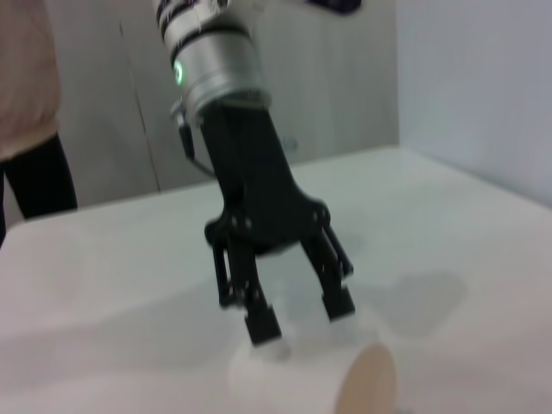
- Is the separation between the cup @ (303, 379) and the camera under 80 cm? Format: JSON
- {"value": true}
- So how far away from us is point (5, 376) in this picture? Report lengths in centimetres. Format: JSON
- {"value_cm": 40.2}
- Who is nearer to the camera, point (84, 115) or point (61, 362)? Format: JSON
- {"value": "point (61, 362)"}
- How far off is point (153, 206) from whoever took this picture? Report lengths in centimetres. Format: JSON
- {"value_cm": 70.5}
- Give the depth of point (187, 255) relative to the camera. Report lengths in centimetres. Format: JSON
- {"value_cm": 56.1}
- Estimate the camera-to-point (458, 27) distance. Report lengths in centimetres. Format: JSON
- {"value_cm": 65.2}
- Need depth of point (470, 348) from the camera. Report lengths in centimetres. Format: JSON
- {"value_cm": 38.0}
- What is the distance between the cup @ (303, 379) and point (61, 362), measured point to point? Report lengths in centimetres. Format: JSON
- {"value_cm": 19.2}
